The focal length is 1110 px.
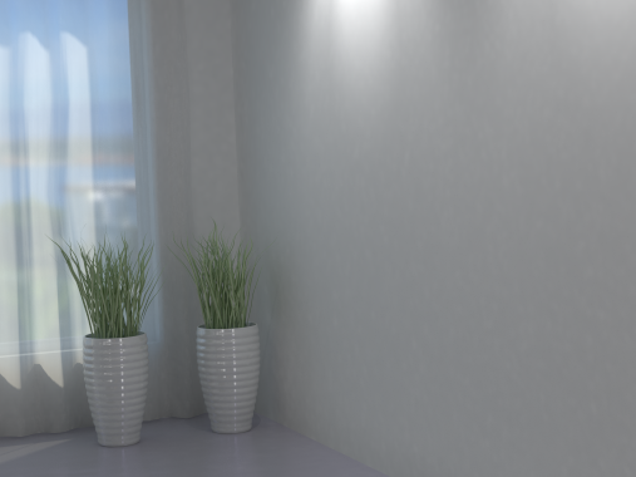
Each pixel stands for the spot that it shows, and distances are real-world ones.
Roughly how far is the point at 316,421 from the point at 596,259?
2806 mm

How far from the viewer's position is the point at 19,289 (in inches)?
271

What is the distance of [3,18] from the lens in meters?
6.77

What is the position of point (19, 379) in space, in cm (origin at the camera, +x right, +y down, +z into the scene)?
(-186, 88, 687)

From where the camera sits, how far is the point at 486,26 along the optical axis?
4.71 metres

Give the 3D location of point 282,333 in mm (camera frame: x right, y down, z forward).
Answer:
(-222, 589, 6976)

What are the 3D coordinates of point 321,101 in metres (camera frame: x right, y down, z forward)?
(0.02, -0.77, 6.25)

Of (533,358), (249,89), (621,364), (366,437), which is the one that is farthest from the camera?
(249,89)

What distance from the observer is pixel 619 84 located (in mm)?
3983

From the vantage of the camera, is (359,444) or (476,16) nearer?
(476,16)

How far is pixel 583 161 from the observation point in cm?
419

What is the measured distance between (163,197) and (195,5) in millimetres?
1318

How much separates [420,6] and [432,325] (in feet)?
4.88

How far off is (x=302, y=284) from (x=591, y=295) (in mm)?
2673

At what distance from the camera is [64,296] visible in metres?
6.99

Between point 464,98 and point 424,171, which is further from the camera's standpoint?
point 424,171

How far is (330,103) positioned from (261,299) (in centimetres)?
167

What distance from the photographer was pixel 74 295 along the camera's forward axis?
7.07m

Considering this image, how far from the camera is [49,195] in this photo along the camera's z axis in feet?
22.7

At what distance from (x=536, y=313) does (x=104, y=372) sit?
2.94 metres

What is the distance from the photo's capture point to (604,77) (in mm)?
4052

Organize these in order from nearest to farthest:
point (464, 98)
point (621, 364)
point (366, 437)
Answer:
point (621, 364) → point (464, 98) → point (366, 437)

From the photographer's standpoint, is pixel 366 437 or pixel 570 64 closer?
pixel 570 64
